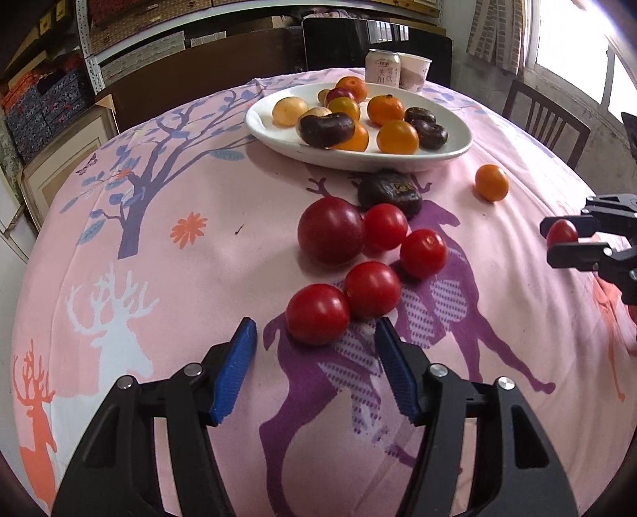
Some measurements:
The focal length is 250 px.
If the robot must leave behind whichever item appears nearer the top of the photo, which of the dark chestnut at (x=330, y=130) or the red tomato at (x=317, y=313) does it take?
The red tomato

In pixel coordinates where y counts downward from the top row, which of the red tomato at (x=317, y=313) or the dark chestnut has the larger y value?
The red tomato

